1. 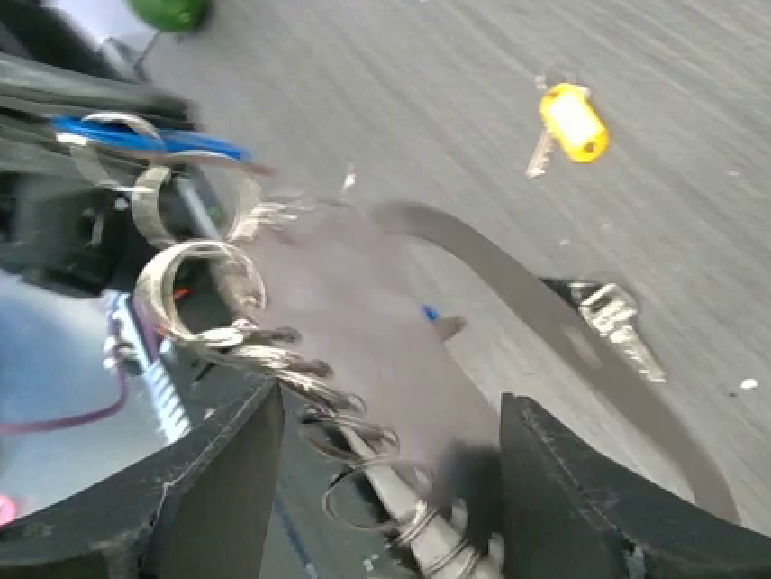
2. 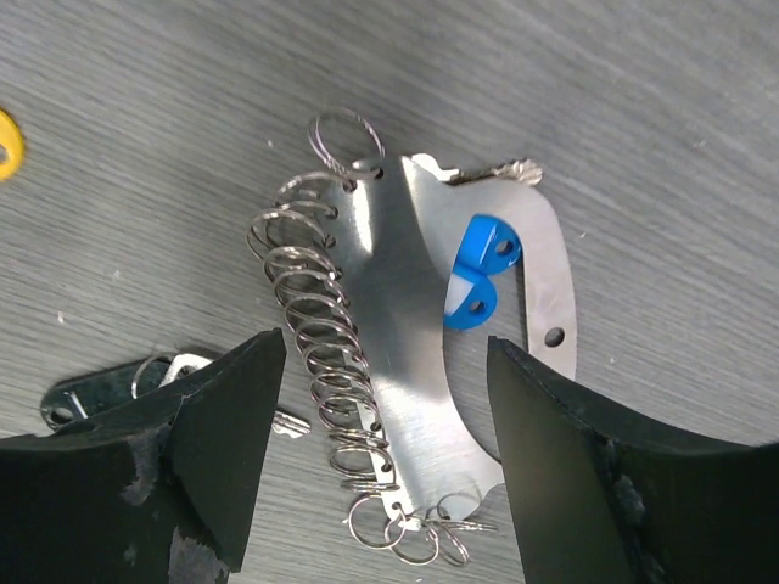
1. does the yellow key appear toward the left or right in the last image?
left
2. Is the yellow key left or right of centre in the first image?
right
